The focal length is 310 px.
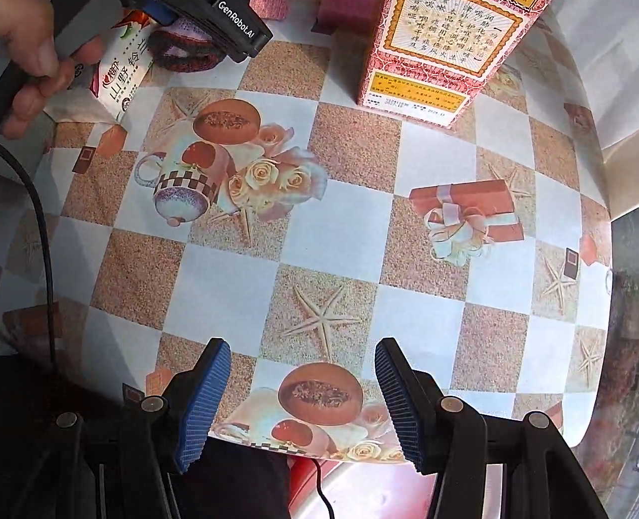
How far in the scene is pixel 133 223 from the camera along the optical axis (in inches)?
7.76

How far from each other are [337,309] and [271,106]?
156mm

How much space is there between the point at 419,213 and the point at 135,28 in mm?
269

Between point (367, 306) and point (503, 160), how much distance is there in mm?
172

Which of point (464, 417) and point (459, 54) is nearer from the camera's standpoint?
point (464, 417)

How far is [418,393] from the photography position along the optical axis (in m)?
0.08

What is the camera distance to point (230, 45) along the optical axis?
0.16 meters

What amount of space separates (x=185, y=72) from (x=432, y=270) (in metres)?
0.26

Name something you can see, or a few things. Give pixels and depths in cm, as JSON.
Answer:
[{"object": "hat", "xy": [183, 52], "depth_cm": 19.1}]

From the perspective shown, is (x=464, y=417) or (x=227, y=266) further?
(x=227, y=266)

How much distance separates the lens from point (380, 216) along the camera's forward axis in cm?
20.8

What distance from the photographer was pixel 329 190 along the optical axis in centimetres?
20.8

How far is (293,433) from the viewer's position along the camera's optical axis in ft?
0.59

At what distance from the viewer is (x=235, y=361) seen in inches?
7.27

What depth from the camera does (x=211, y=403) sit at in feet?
0.29

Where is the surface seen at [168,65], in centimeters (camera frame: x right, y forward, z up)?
(-12.5, 20.3, 16.6)

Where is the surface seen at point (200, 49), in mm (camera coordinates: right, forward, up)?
(-89, 187, 163)

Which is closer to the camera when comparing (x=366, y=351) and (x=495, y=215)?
(x=366, y=351)
